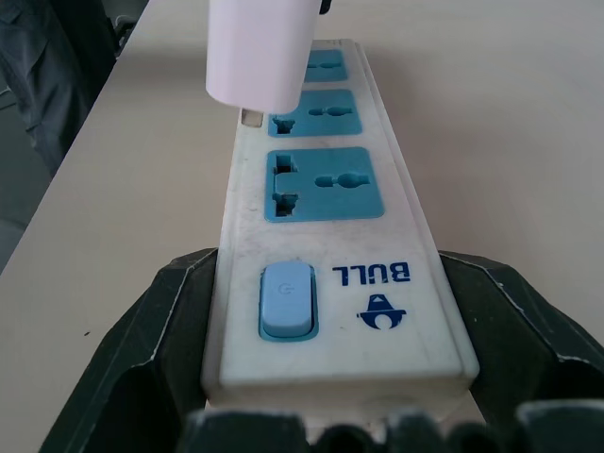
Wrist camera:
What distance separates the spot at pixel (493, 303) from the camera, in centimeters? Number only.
7.0
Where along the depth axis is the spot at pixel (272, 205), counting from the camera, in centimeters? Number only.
9.9
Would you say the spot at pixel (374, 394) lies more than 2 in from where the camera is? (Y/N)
Y
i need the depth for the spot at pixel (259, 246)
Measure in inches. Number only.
3.5
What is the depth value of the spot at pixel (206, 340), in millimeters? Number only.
75
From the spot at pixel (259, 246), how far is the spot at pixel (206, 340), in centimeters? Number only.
2.5
